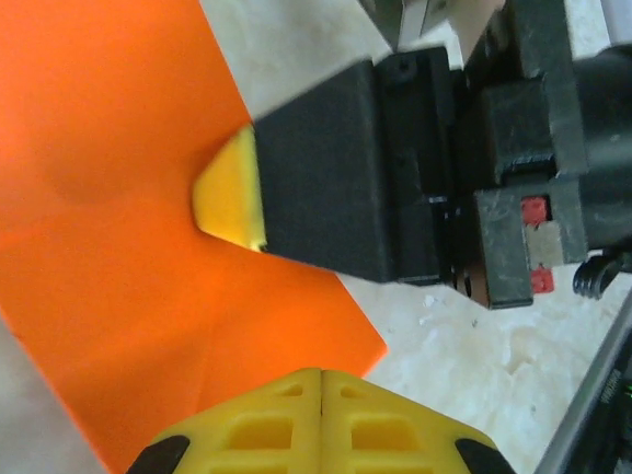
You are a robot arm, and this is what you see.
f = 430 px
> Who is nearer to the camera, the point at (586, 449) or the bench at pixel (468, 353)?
The bench at pixel (468, 353)
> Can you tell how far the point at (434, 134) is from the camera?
About 11 centimetres
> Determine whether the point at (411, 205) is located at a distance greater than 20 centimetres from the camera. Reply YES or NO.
NO
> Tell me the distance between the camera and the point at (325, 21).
About 19 centimetres
